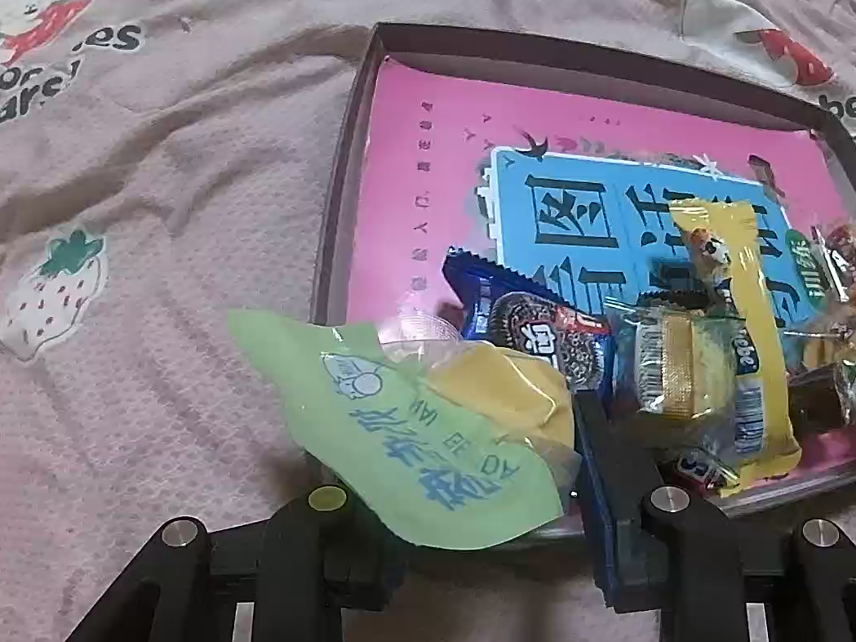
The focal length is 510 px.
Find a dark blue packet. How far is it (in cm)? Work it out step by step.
Pixel: (516, 313)
Edge pixels: (451, 285), (612, 365)
Apparent size = √((612 − 451)² + (365 − 285)²) = 180 px
Actual size ≈ 5.8 cm
Depth = focal length × actual size / apparent size = 510 × 5.8 / 180 = 16.4 cm
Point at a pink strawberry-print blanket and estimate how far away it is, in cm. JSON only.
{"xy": [149, 158], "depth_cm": 18.3}
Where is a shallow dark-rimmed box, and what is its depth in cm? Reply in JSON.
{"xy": [516, 59], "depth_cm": 24.8}
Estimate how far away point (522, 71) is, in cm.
25.2
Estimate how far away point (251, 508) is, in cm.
12.5
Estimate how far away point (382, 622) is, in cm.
12.2
